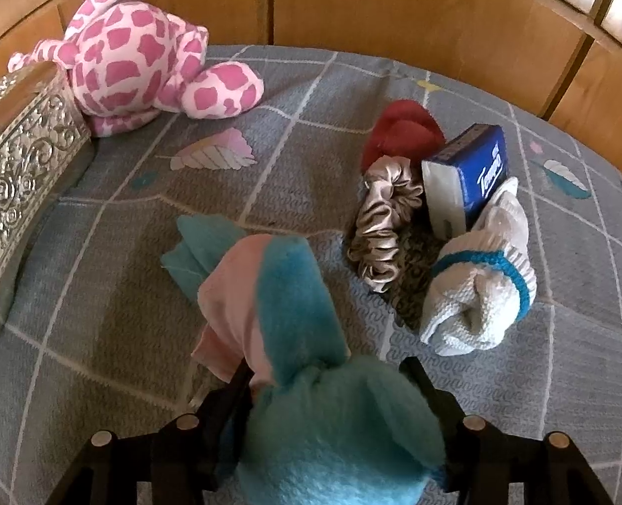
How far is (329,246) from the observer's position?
6.46 inches

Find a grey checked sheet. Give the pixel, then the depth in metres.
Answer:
(287,143), 0.209 metres

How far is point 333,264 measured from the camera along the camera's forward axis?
159 mm

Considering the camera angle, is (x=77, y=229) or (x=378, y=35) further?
(x=378, y=35)

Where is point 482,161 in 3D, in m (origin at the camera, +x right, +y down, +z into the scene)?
(0.093, -0.052, 0.145)

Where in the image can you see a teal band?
[512, 270]

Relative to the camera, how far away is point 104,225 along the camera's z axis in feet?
0.551

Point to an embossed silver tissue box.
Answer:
(3,192)

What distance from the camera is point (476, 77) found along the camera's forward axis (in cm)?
30.1

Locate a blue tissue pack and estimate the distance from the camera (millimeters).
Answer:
[471,173], 140 millimeters

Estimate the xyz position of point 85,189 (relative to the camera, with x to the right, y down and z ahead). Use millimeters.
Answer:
(-173, -53, 185)

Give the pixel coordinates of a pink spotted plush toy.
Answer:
[137, 48]

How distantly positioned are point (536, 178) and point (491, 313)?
0.202 metres

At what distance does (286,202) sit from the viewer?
0.594 ft

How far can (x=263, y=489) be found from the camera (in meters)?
0.067

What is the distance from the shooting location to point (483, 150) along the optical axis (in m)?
0.146

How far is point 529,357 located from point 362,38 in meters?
0.369

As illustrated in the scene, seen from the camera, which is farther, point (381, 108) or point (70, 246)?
point (381, 108)

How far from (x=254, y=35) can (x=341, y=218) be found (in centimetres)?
32.2

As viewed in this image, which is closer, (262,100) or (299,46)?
(262,100)

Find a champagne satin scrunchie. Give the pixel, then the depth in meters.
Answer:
(389, 222), 0.134 meters

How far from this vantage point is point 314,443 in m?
0.067

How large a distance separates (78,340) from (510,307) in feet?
0.699
